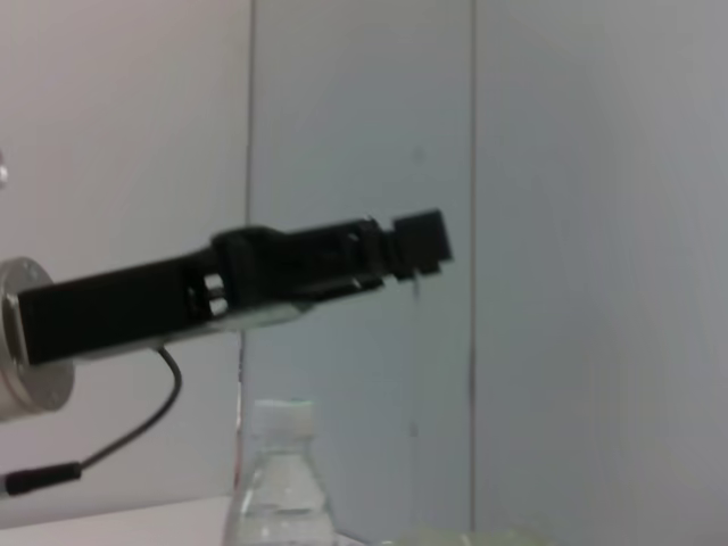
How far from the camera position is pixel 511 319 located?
0.585 m

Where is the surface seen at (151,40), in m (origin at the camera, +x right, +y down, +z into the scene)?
(-0.269, -0.287, 0.851)

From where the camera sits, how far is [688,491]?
18.34 inches

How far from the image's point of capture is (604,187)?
527 millimetres

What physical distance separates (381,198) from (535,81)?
0.206 m

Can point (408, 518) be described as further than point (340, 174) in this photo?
No

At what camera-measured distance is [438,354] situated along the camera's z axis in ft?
2.125

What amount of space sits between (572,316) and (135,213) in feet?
1.762

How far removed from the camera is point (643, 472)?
0.490 m

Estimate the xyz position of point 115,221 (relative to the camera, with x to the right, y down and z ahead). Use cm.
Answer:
(-30.1, -6.3, 81.3)

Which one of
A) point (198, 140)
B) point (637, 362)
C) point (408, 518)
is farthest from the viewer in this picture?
point (198, 140)

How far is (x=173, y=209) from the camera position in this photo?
860 mm

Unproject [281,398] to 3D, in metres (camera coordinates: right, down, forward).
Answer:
(-0.110, 0.151, 0.839)

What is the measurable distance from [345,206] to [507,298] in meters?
0.251

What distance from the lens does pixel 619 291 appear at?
20.16 inches

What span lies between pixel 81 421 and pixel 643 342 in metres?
0.606

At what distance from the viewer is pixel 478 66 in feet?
2.071

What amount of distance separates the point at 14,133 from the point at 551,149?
0.565m

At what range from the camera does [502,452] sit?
586 mm

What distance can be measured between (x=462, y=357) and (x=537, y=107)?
0.227 metres

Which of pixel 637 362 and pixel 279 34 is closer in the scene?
pixel 637 362

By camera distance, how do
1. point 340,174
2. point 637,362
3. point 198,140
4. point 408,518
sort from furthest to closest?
point 198,140 > point 340,174 > point 408,518 > point 637,362
